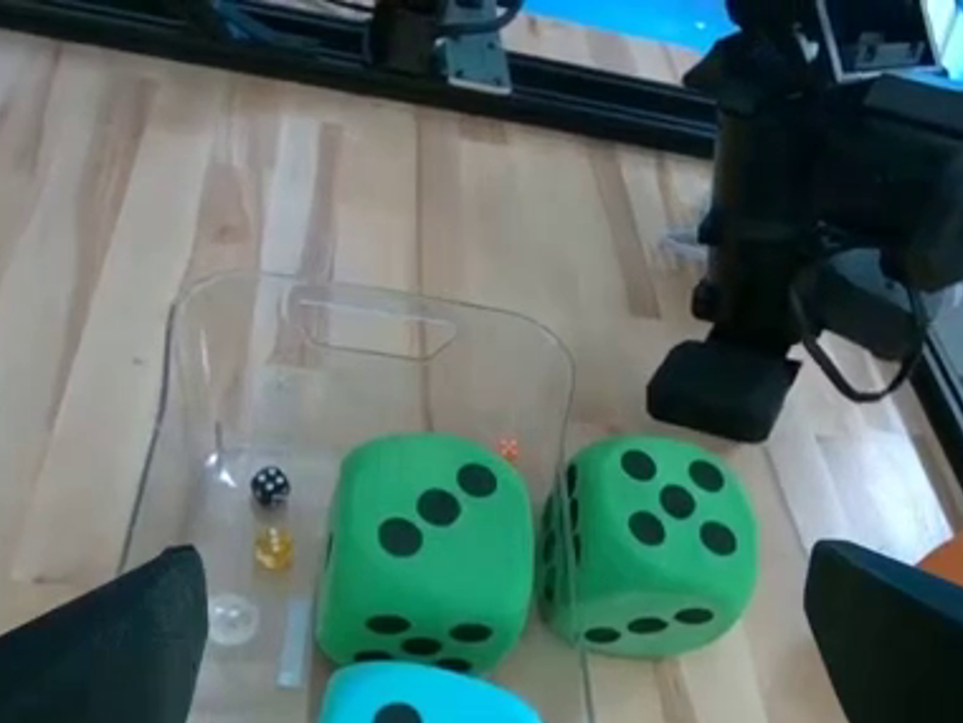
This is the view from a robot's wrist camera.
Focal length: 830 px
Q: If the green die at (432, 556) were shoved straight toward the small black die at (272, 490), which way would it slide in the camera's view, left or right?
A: Left.
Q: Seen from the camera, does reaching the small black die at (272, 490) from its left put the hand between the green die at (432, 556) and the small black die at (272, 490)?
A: No.
